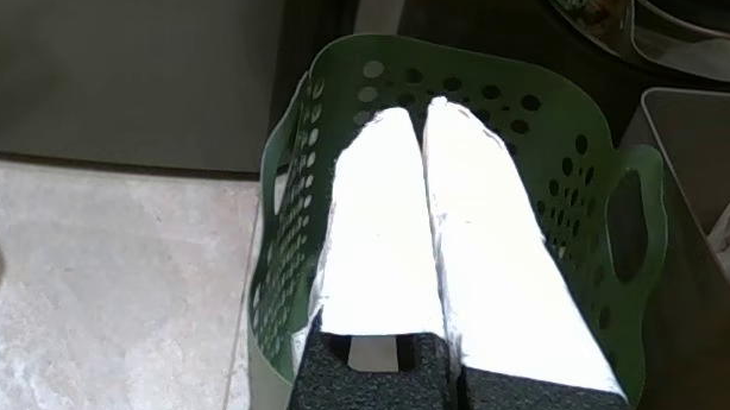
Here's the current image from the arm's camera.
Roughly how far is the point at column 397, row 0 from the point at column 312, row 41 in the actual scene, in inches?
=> roughly 4.5 in
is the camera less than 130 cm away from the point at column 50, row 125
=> yes
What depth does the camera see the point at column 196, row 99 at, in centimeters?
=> roughly 86.7 cm
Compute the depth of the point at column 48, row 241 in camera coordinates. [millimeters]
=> roughly 865 mm
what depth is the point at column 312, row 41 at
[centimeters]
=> roughly 83.4 cm
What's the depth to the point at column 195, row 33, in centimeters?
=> roughly 79.7 cm
